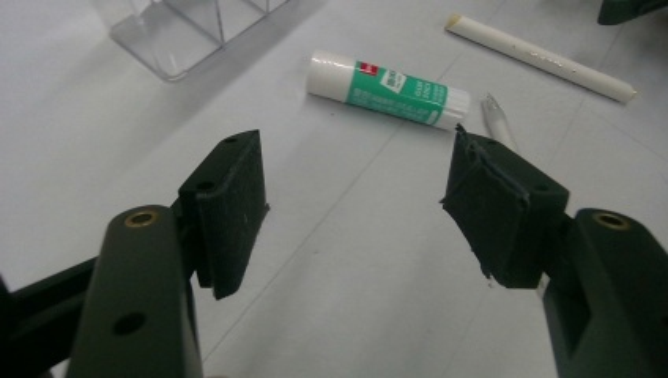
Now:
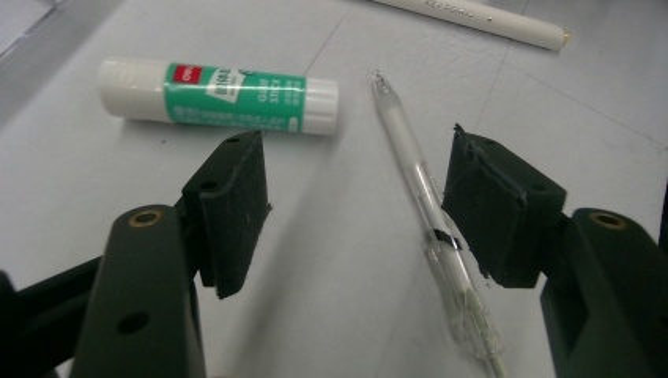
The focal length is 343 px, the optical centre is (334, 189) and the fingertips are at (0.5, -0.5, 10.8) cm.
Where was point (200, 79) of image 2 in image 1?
[377, 73]
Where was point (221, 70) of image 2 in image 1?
[390, 70]
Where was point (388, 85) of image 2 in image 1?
[496, 104]
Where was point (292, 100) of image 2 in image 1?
[438, 98]
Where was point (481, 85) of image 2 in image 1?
[563, 118]
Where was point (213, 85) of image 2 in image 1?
[385, 79]
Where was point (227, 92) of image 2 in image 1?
[395, 85]
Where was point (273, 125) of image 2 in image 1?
[417, 115]
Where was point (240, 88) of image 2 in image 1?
[403, 84]
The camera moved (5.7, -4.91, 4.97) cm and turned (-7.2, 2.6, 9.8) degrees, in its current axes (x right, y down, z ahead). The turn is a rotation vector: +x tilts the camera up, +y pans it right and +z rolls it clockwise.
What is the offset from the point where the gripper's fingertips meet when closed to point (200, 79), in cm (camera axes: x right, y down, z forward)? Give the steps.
Match in image 1: (377, 73)
Lens distortion: small
Corrected for the turn = (377, 73) rotated by (7.2, -2.6, -9.8) degrees = (338, 19)
Parallax in x = 338 - 200 = 138 px
Pixels from centre = 338 - 334 = 4 px
Depth = (focal length * move right - pixels from centre * move ahead) / parallax = (343 * 5.7 - 4 * 4.97) / 138 = (1955.1 - 19.88) / 138 = 1935.22 / 138 = 14.0 cm
Right of the camera = (x - centre x) * depth / focal length = (200 - 334) * 14.0 / 343 = -5.5 cm
Down from the camera = (y - centre y) * depth / focal length = (79 - 189) * 14.0 / 343 = -4.5 cm
From the fingertips = (right, down, depth) - fingertips = (-5.5, -4.5, 14.0) - (0.5, -0.5, 10.8) = (-6.0, -4.0, 3.2) cm
Would closing now pinch that exact spot? no
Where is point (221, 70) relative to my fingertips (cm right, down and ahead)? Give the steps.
Match in image 1: (390, 70)
Lens distortion: small
Corrected for the turn = (390, 70) rotated by (7.2, -2.6, -9.8) degrees = (351, 13)
Parallax in x = 351 - 221 = 130 px
Pixels from centre = 351 - 334 = 17 px
Depth = (focal length * move right - pixels from centre * move ahead) / parallax = (343 * 5.7 - 17 * 4.97) / 130 = (1955.1 - 84.49) / 130 = 1870.61 / 130 = 14.4 cm
Right of the camera = (x - centre x) * depth / focal length = (221 - 334) * 14.4 / 343 = -4.7 cm
Down from the camera = (y - centre y) * depth / focal length = (70 - 189) * 14.4 / 343 = -5.0 cm
From the fingertips = (right, down, depth) - fingertips = (-4.7, -5.0, 14.4) - (0.5, -0.5, 10.8) = (-5.2, -4.5, 3.6) cm
Would closing now pinch that exact spot? no
